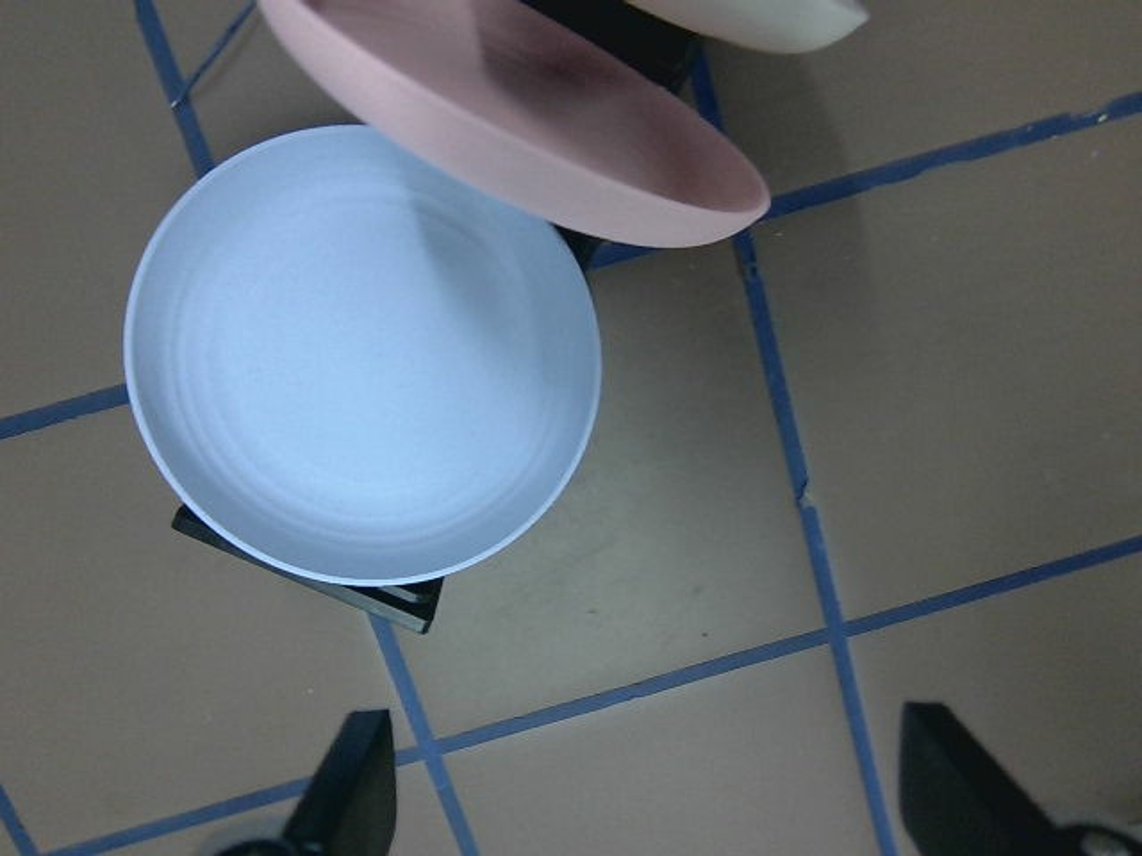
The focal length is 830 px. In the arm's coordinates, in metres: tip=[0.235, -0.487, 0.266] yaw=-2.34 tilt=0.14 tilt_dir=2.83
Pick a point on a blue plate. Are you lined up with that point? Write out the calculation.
Blue plate: at (357, 355)
Spot straight below the gripper: (573, 446)
Offset right in the picture ≈ -0.101 m
Offset up in the picture ≈ 0.040 m
Picture right, in the arm's axes = (cos(yaw), sin(yaw)) = (cos(-2.34), sin(-2.34)) = (-0.696, -0.718)
Picture up, in the arm's axes = (-sin(yaw), cos(yaw)) = (0.718, -0.696)
Move = offset right × picture right + offset up × picture up = -0.101 × (-0.696, -0.718) + 0.040 × (0.718, -0.696) = (0.099, 0.045) m
Goal = tip + move = (0.235, -0.487) + (0.099, 0.045) = (0.334, -0.442) m
Length of the move = √(0.099² + 0.045²) = 0.109 m
Lined up (within 0.02 m)? 0.109 ≥ 0.02, so no
